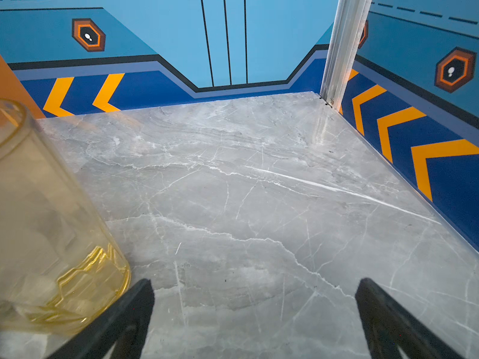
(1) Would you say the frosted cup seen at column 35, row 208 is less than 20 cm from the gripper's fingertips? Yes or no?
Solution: Yes
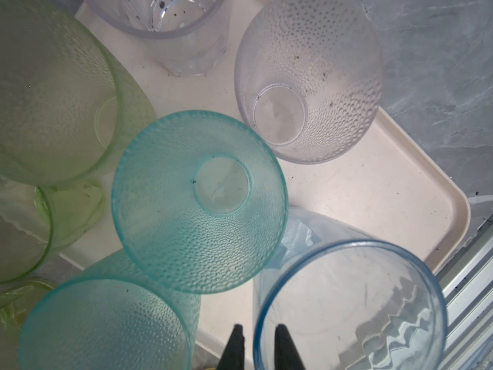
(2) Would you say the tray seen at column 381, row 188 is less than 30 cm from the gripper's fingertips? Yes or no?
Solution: Yes
